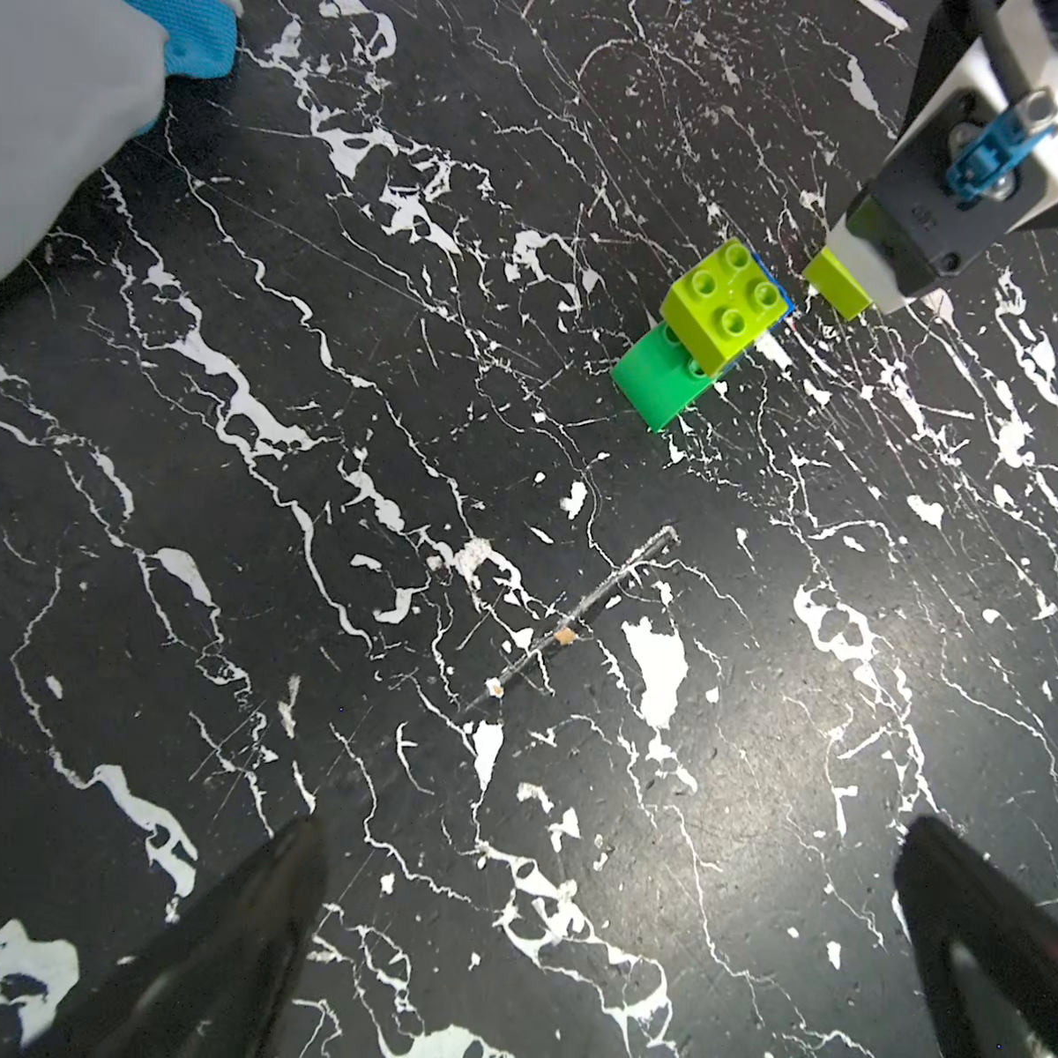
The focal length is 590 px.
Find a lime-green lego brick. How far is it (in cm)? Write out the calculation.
Position in the image: (727, 302)
Opposite edges: (682, 339), (764, 273)
Apparent span = sqrt((764 - 682)^2 + (339 - 273)^2) = 105 px
Physical span ≈ 3.6 cm
Distance from the camera = focal length * physical span / apparent span = 590 * 3.6 / 105 = 20.2 cm
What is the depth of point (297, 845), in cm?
8.8
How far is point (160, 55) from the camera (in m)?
0.216
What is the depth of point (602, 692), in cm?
24.0
